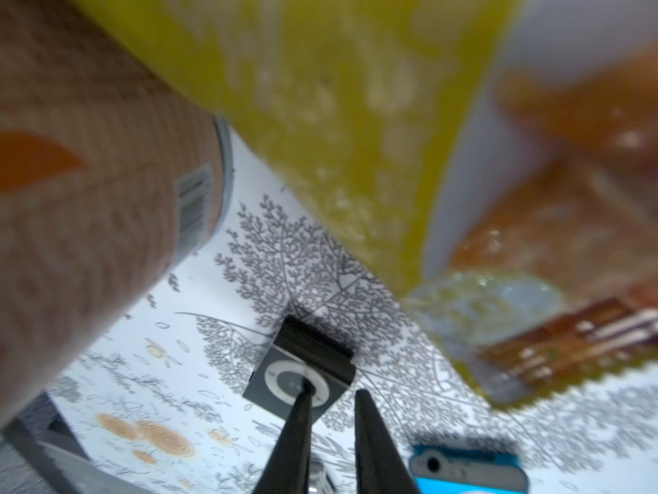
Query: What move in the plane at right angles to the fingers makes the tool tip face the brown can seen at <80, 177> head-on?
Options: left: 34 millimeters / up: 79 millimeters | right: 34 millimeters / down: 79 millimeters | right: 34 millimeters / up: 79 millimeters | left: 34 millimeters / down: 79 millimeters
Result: left: 34 millimeters / up: 79 millimeters
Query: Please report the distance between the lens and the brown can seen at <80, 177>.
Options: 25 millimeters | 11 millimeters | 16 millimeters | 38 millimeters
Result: 38 millimeters
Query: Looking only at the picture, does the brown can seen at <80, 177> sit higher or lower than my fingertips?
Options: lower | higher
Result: higher
